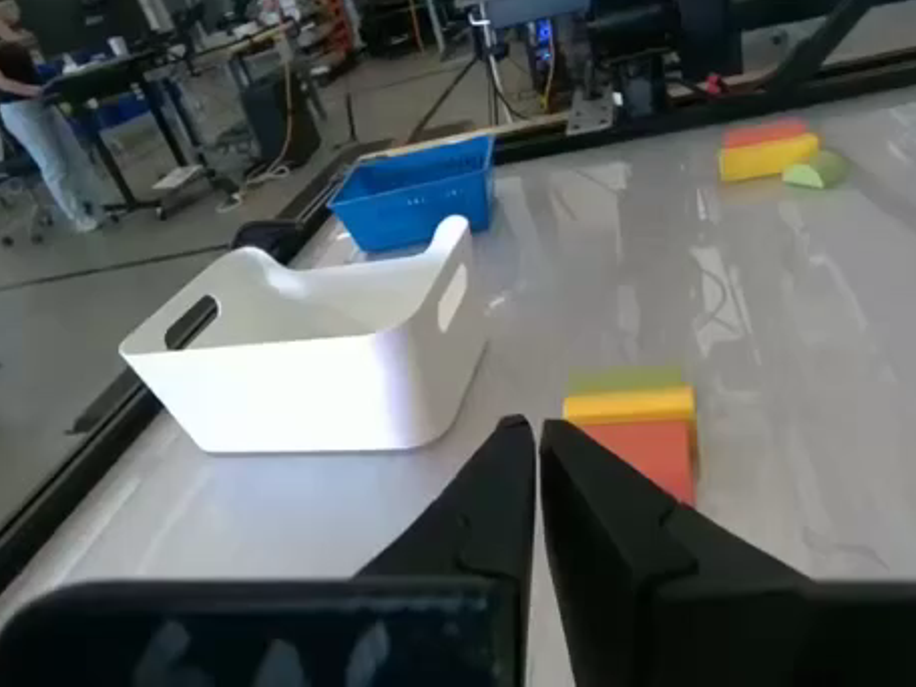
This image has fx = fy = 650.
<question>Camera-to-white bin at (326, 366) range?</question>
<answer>34.4 centimetres.</answer>
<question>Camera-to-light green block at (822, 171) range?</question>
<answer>44.8 centimetres.</answer>
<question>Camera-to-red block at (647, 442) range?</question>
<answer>26.7 centimetres.</answer>
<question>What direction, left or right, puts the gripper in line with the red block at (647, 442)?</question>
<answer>Right, that's it.</answer>
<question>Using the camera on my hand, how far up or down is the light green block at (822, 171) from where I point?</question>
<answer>Estimate: 0.7 centimetres up.</answer>
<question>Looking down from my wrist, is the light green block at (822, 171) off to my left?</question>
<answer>no</answer>
